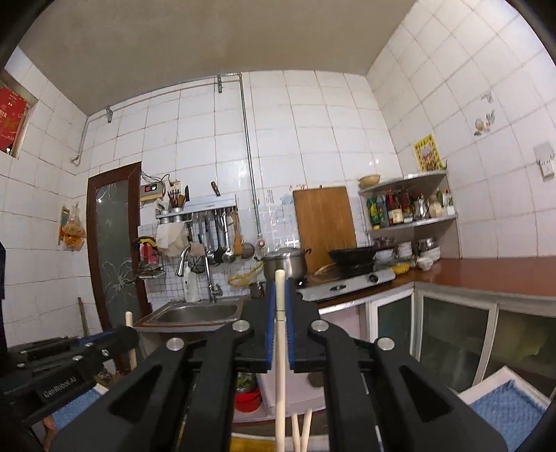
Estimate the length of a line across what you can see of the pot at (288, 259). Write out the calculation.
Actual size ≈ 22.4 cm
Edges: (264, 264), (306, 263)
Size in the image = √((306 - 264)² + (264 - 263)²) = 42 px
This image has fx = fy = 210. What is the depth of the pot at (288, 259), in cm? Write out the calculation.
Depth = focal length × actual size / size in the image = 210 × 22.4 / 42 = 112.0 cm
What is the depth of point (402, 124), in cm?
151.9
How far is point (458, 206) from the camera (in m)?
1.10
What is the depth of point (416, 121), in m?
1.34
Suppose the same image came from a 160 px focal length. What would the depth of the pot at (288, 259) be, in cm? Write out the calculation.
Depth = focal length × actual size / size in the image = 160 × 22.4 / 42 = 85.3 cm
